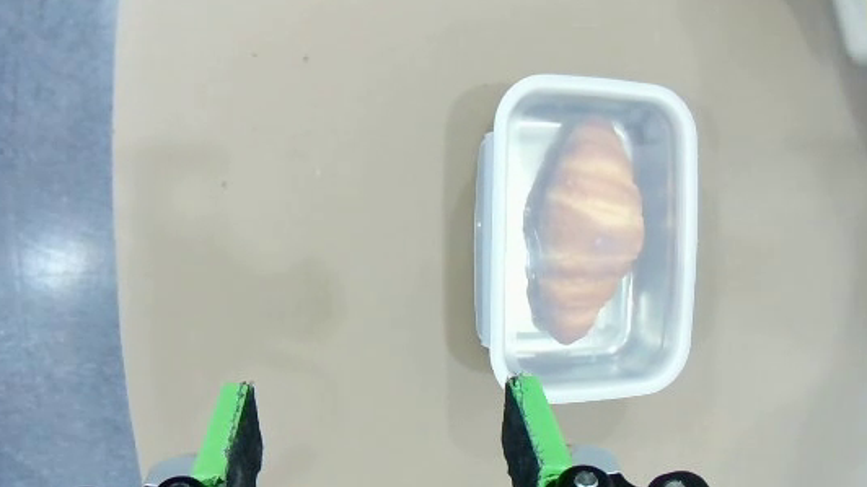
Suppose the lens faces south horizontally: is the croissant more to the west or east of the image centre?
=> west
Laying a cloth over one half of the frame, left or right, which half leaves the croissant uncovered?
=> left
